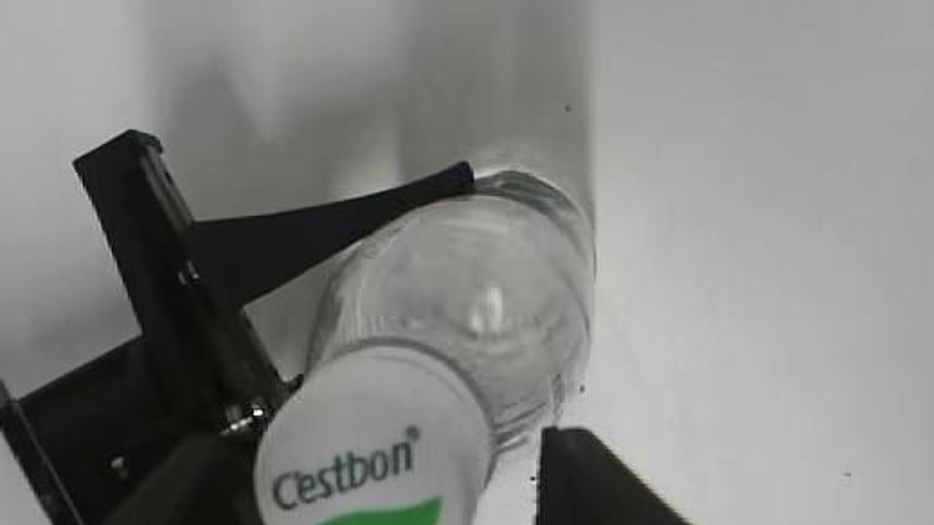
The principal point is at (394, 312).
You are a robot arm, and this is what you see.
Could you estimate how far the bottle is from the gripper's fingertips in each direction? Please give signed x, y, z in centimeters, where the axes are x right, y down, z forward.
Answer: (1.2, -2.3, 4.0)
